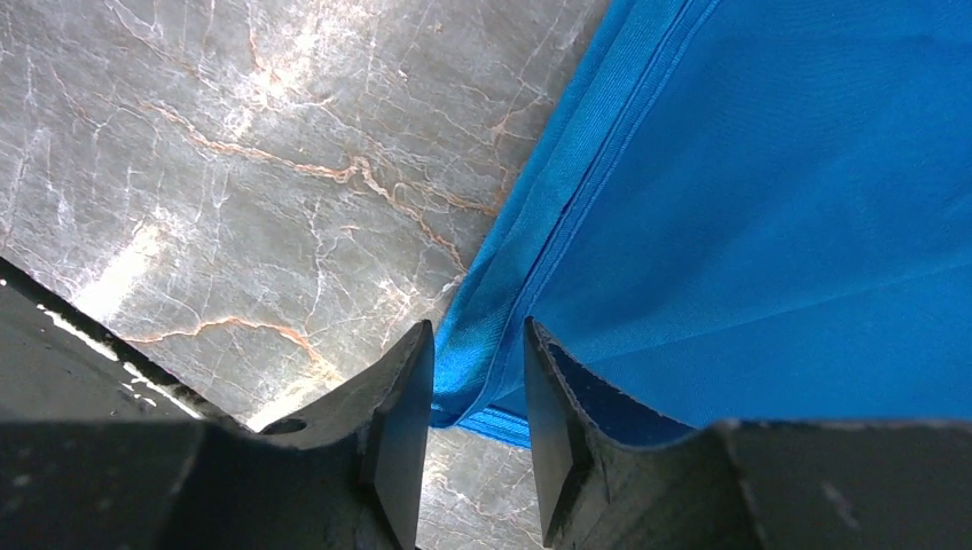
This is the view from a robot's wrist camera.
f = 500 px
**If the gripper were to line up with the bright blue wrinkly cloth napkin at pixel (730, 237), would it shift left or right?
A) right
B) left**
A)

**In gripper-forward terms, how far away is the bright blue wrinkly cloth napkin from the tips?
A) 1in
B) 8in
C) 2in
D) 4in**
A)

